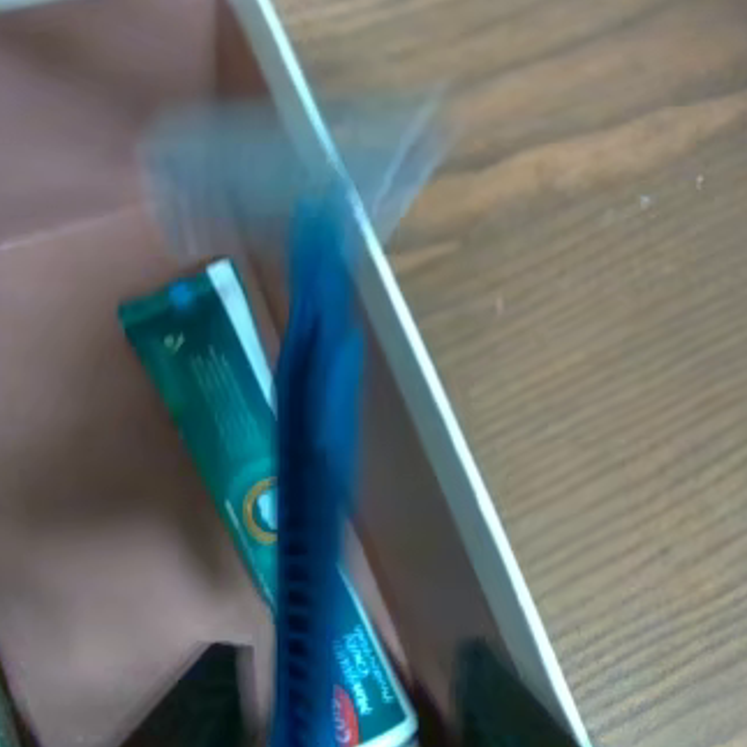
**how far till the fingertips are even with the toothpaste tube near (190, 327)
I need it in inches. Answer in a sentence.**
The forward distance from the fingertips along the gripper's pointing direction to the toothpaste tube near (190, 327) is 4.4 in.

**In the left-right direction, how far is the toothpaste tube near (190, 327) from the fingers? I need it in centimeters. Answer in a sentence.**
Measured left/right from the fingertips, the toothpaste tube near (190, 327) sits 3.5 cm to the left.

